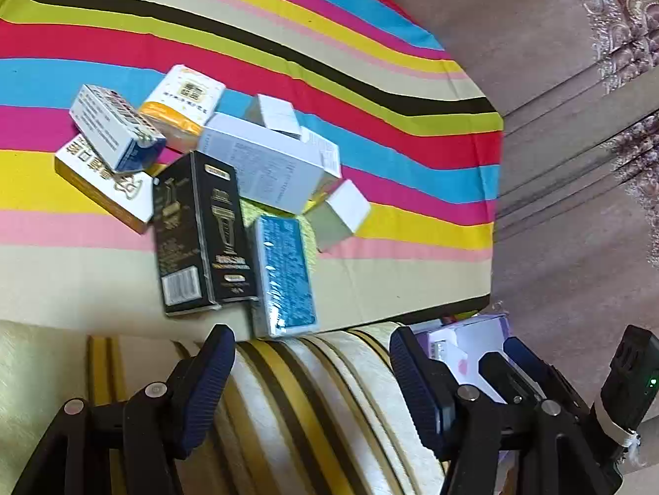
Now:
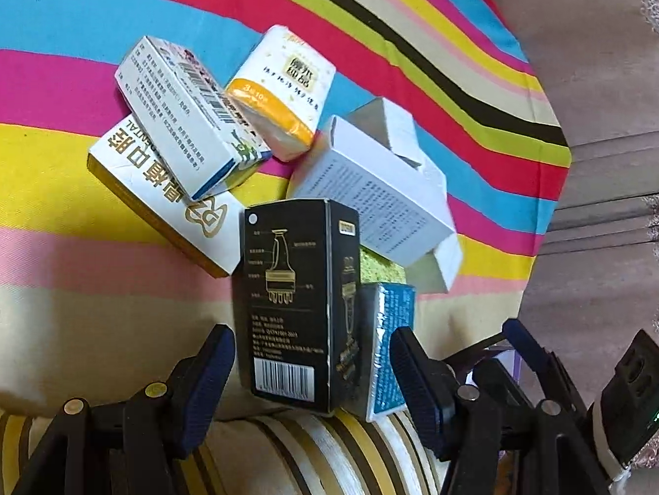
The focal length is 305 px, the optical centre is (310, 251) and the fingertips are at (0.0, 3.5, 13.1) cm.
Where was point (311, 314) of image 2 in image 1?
[189, 226]
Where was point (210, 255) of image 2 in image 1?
[131, 211]
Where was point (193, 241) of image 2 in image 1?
[119, 202]
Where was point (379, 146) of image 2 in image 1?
[254, 125]
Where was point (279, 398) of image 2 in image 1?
[181, 306]
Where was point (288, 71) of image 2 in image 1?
[182, 92]
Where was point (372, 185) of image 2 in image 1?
[240, 145]
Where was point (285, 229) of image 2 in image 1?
[172, 179]
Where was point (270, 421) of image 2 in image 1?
[187, 340]
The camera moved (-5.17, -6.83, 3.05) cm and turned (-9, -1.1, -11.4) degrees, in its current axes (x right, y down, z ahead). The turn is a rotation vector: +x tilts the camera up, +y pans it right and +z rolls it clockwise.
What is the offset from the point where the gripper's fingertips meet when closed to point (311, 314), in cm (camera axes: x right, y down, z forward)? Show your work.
Same point in image 1: (189, 226)
Lens distortion: small
Corrected for the turn = (189, 226) rotated by (9, 1.1, 11.4) degrees = (204, 154)
Parallax in y = 154 − 314 = -160 px
Pixels from centre = 154 − 251 = -97 px
Depth = (focal length × move down − pixels from centre × move ahead) / parallax = (305 × (-6.83) − (-97) × 3.05) / (-160) = (-2083.15 − (-295.85)) / (-160) = -1787.3 / (-160) = 11.2 cm
Right of the camera = (x − centre x) × depth / focal length = (311 − 310) × 11.2 / 305 = 0.0 cm
Down from the camera = (y − centre y) × depth / focal length = (314 − 251) × 11.2 / 305 = 2.3 cm
Offset = (right, down, depth) − fingertips = (0.0, 2.3, 11.2) − (0.0, 3.5, 13.1) = (0.0, -1.2, -1.9) cm
Would closing now pinch that exact spot? maybe
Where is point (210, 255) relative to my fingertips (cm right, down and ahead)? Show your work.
Same point in image 1: (131, 211)
Lens distortion: too large to triangulate
Estimated depth ≈ 11.7 cm
Right of the camera ≈ -4.0 cm
Down from the camera ≈ 0.1 cm
Offset = (right, down, depth) − fingertips = (-4.0, 0.1, 11.7) − (0.0, 3.5, 13.1) = (-4.0, -3.4, -1.4) cm
Would closing now pinch that exact spot? no
